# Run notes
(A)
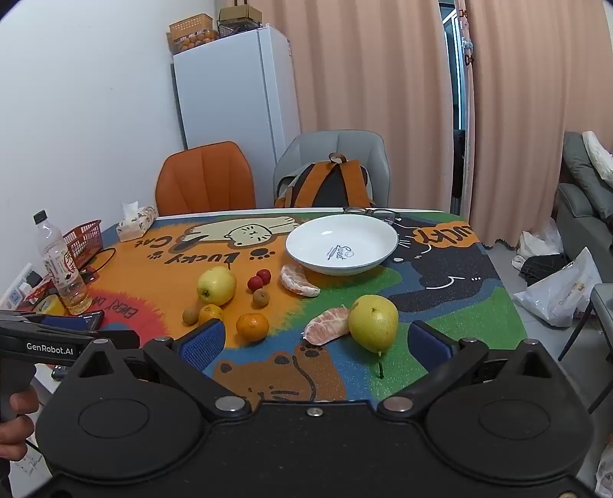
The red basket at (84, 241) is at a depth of 67 cm.
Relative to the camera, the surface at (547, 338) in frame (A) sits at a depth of 104 cm.
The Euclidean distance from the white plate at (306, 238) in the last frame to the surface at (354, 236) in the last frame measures 10 cm.
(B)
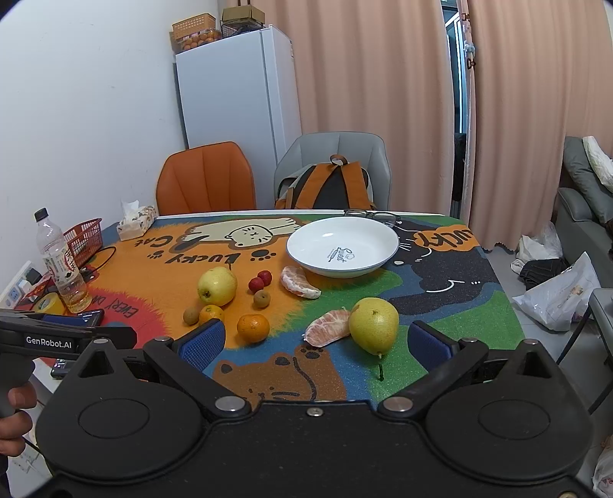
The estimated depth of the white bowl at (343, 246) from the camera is 57 cm.
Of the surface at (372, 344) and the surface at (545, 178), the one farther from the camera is the surface at (545, 178).
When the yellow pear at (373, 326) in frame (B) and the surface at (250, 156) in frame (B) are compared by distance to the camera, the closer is the yellow pear at (373, 326) in frame (B).
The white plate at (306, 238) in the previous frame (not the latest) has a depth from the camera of 57 cm.
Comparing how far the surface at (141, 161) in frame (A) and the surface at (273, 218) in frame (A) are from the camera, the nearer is the surface at (273, 218) in frame (A).
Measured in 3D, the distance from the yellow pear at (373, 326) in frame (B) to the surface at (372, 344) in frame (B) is 2 cm.
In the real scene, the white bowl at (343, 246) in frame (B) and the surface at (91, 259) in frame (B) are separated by 71 cm, point to point.
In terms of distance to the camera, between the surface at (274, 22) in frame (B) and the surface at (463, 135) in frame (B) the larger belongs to the surface at (463, 135) in frame (B).
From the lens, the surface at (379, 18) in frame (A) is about 123 cm away.
